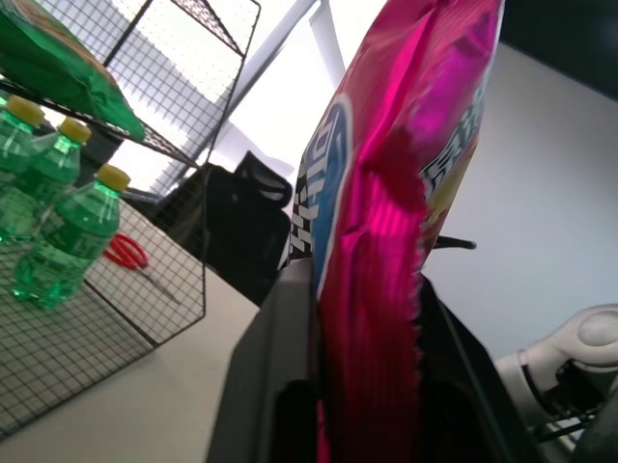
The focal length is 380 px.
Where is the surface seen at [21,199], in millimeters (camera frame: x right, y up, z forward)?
(-315, 39, 409)

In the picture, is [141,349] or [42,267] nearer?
[42,267]

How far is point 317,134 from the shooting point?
12.0 centimetres

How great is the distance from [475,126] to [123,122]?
0.788ft

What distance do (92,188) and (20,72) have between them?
0.657ft

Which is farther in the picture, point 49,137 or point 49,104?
point 49,137

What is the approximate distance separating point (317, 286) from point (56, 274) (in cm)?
39.5

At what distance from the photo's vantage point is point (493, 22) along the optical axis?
0.226ft

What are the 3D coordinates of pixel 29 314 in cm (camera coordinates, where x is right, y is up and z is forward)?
(-27.9, -8.1, 37.2)

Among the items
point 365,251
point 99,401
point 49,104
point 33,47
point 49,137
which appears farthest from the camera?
point 49,137

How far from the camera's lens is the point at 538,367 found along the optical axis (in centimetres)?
33.9

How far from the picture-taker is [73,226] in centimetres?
36.3

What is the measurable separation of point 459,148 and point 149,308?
53.7cm

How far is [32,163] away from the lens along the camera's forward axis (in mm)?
401

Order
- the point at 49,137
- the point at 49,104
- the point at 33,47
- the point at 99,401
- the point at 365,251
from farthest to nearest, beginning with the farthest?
1. the point at 49,137
2. the point at 99,401
3. the point at 49,104
4. the point at 33,47
5. the point at 365,251

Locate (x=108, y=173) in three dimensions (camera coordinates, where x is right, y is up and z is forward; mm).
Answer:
(-199, 61, 373)

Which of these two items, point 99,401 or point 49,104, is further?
point 99,401

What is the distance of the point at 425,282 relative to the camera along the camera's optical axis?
0.246 ft

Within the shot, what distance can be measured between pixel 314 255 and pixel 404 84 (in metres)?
0.038

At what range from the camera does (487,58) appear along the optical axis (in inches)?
2.69

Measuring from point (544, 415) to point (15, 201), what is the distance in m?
0.568

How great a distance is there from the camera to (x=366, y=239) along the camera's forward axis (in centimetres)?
6.4

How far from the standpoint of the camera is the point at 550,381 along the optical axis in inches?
12.91
